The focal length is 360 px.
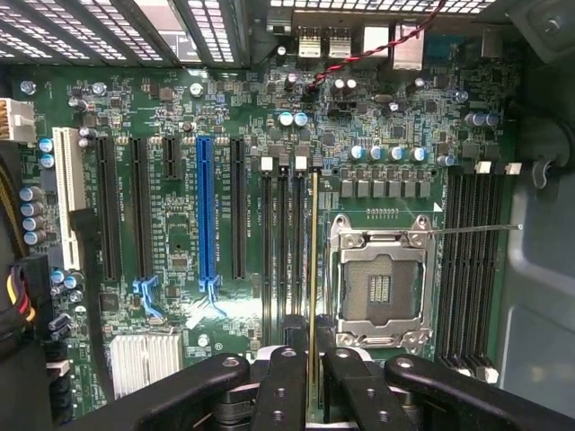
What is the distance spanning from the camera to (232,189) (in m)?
0.22

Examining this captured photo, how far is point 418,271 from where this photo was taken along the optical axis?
9.70 inches

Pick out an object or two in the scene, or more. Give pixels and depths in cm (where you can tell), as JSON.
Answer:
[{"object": "ram", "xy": [314, 252]}, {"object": "blue expansion socket", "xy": [205, 206], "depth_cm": 22.7}, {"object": "silver processor socket", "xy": [379, 287], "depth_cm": 24.6}]

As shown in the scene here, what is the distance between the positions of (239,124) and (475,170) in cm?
15.5

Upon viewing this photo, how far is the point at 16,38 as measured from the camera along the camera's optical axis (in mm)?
172

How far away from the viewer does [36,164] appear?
22.2cm

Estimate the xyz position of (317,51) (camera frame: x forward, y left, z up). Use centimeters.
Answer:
(20.7, -1.8, 9.9)

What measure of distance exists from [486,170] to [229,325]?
197mm

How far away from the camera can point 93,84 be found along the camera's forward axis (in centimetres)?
21.7

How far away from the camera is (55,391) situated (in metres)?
0.23

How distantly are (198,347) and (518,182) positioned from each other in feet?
0.82

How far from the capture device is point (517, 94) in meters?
0.24

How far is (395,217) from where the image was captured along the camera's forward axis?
9.52 inches

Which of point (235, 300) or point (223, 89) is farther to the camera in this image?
point (235, 300)

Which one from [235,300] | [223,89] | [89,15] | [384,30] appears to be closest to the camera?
[89,15]

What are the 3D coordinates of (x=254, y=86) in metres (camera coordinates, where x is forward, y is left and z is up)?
(0.224, 0.020, 0.085)

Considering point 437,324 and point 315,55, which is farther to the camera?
point 437,324

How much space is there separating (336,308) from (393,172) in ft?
0.33
